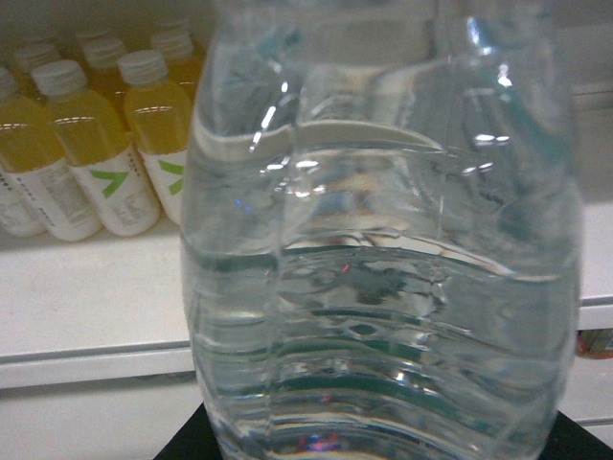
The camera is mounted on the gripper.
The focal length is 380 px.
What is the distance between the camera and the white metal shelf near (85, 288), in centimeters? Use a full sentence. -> The range from the camera to the white metal shelf near (85, 288) is 40.2 cm.
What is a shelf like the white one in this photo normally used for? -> It is used for storing or displaying items.
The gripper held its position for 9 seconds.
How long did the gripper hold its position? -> 9 seconds
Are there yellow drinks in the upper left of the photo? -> Yes, there are.
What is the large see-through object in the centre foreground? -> It is a clear plastic bottle.
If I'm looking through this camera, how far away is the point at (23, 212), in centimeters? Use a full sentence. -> Looking through the camera, the point at (23, 212) is about 43.0 cm away.
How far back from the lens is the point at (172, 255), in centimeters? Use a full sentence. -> Looking through the camera, the point at (172, 255) is about 42.9 cm away.
